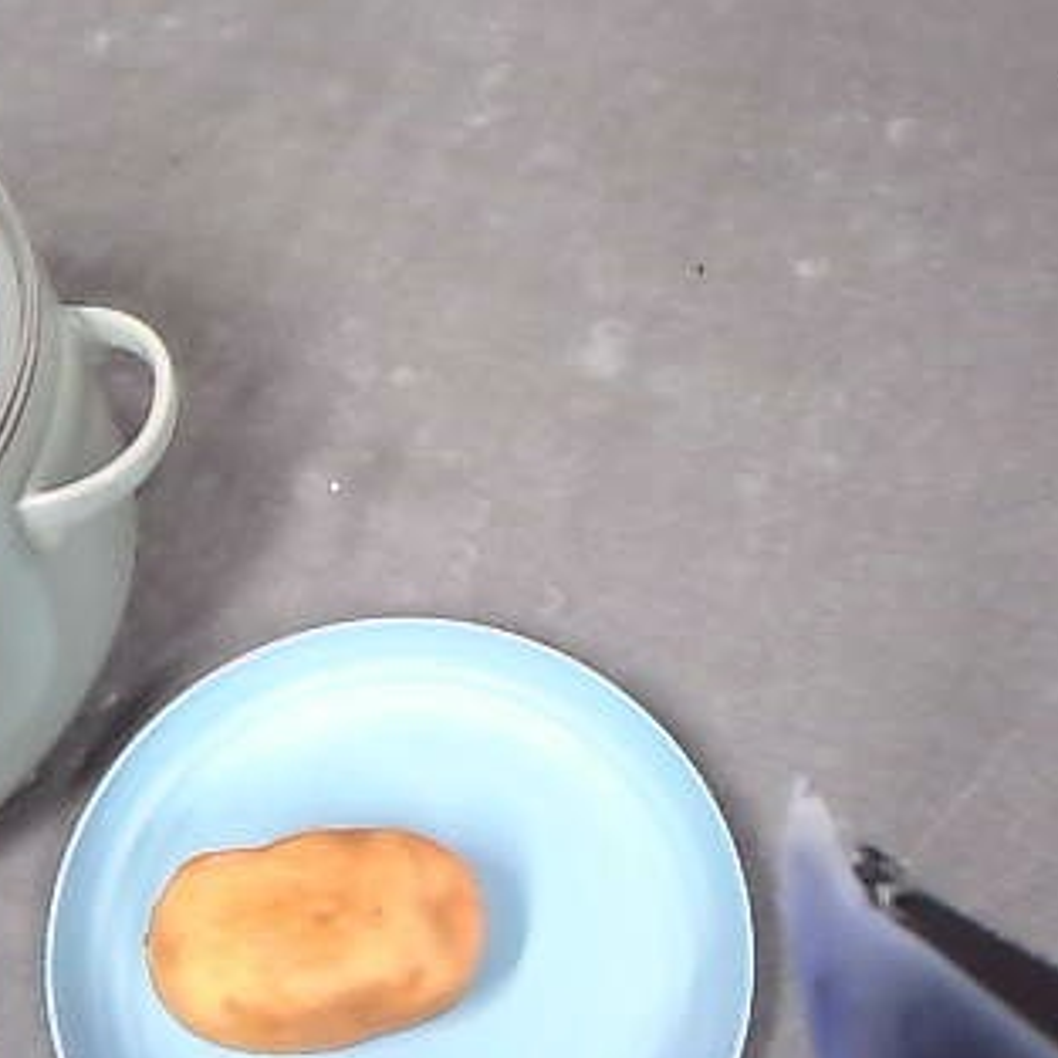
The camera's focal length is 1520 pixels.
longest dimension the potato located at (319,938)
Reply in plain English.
The longest visible dimension of the potato located at (319,938) is 92 mm.

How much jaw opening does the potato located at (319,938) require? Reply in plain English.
A grasp on the potato located at (319,938) requires a jaw opening of about 58 mm.

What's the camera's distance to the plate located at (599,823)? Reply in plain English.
The depth at the plate located at (599,823) is 462 mm.

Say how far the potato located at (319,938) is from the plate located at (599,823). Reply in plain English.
Taking depth into account, the potato located at (319,938) and the plate located at (599,823) are 107 mm apart.

